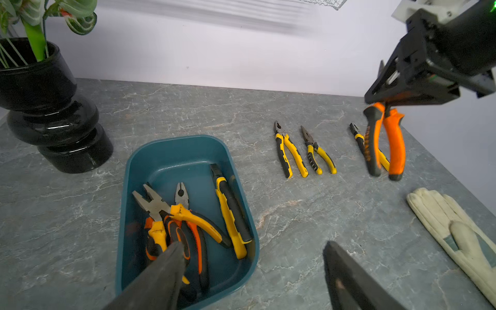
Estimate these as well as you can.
Q: How much further along its pointing direction must the tool tip go to reach the level of the row there near (x=291, y=150) in m? Digits only.
A: 0.329
Q: Is the row there near (x=291, y=150) located on the left relative to the gripper in this image? Yes or no?
A: No.
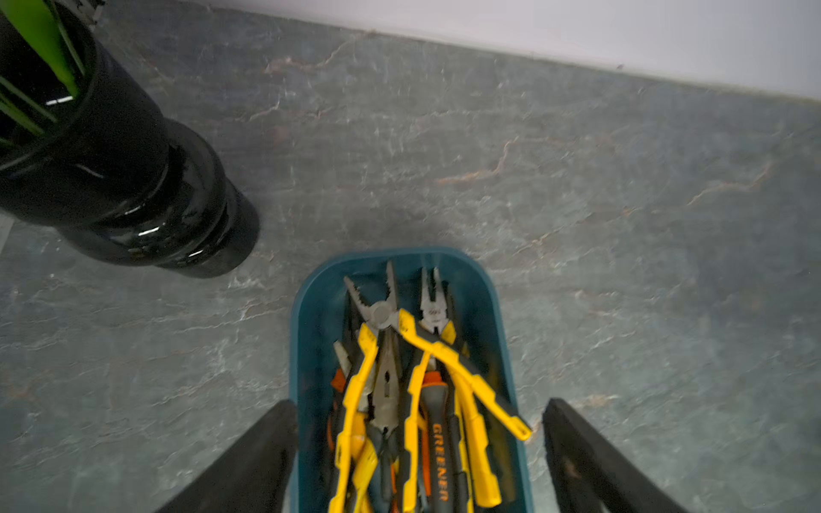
Q: How much further along its pointing direction must the tool tip go to reach the level of the box near (x=305, y=338) in m? Digits only.
A: 0.111
Q: Is the box near (x=305, y=338) located on the left relative to the gripper in this image? Yes or no?
A: Yes.
